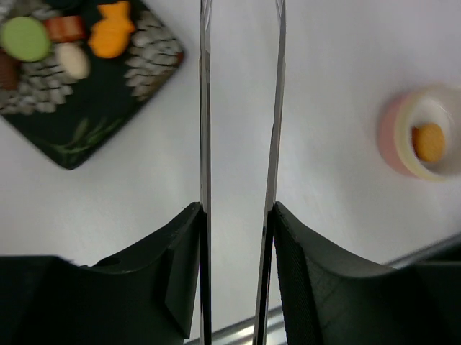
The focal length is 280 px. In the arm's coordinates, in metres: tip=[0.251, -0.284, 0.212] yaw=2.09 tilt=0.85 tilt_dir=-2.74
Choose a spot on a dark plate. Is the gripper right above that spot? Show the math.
Dark plate: at (94, 122)
Spot straight below the gripper: (215, 183)
Error right in the image: about -0.138 m
Error up in the image: about 0.072 m
Image right, in the arm's axes = (cos(yaw), sin(yaw)) = (cos(2.09), sin(2.09)) = (-0.496, 0.868)
Image up, in the arm's axes = (-sin(yaw), cos(yaw)) = (-0.868, -0.496)
Move = error right * image right + error up * image up = -0.138 * (-0.496, 0.868) + 0.072 * (-0.868, -0.496) = (0.006, -0.155) m
New position = tip + move = (0.251, -0.284) + (0.006, -0.155) = (0.257, -0.439) m
Distance to move = sqrt(0.006^2 + (-0.155)^2) = 0.155 m
Lined up (within 0.02 m)? 0.155 >= 0.02, so no
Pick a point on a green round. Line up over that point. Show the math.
Green round: at (25, 37)
Spot straight below the gripper: (215, 183)
Error right in the image: about -0.201 m
Error up in the image: about 0.159 m
Image right, in the arm's axes = (cos(yaw), sin(yaw)) = (cos(2.09), sin(2.09)) = (-0.496, 0.868)
Image up, in the arm's axes = (-sin(yaw), cos(yaw)) = (-0.868, -0.496)
Move = error right * image right + error up * image up = -0.201 * (-0.496, 0.868) + 0.159 * (-0.868, -0.496) = (-0.038, -0.253) m
New position = tip + move = (0.251, -0.284) + (-0.038, -0.253) = (0.213, -0.537) m
Distance to move = sqrt((-0.038)^2 + (-0.253)^2) = 0.256 m
Lined up to begin with (within 0.02 m)? 0.256 >= 0.02, so no
